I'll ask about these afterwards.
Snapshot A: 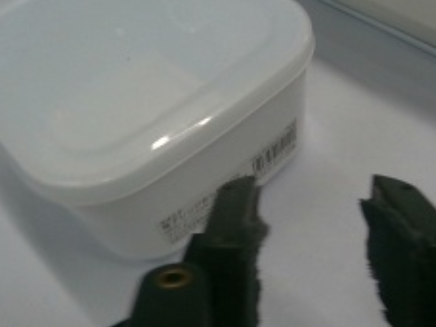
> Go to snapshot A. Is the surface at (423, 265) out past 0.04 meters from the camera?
yes
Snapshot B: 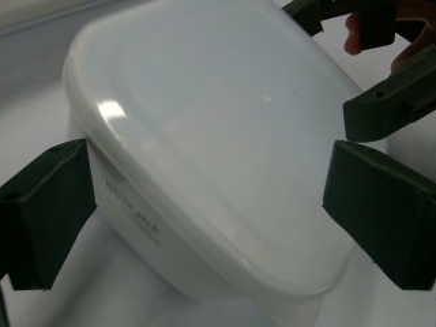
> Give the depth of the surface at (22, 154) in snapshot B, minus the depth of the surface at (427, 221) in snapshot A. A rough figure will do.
0.06 meters
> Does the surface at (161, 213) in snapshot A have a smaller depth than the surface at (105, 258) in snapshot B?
no
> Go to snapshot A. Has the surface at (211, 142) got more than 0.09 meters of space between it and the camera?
yes
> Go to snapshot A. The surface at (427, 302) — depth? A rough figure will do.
0.07 meters
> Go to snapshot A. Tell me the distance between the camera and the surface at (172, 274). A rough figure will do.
0.07 meters
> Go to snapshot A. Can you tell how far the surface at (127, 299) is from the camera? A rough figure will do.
0.17 meters
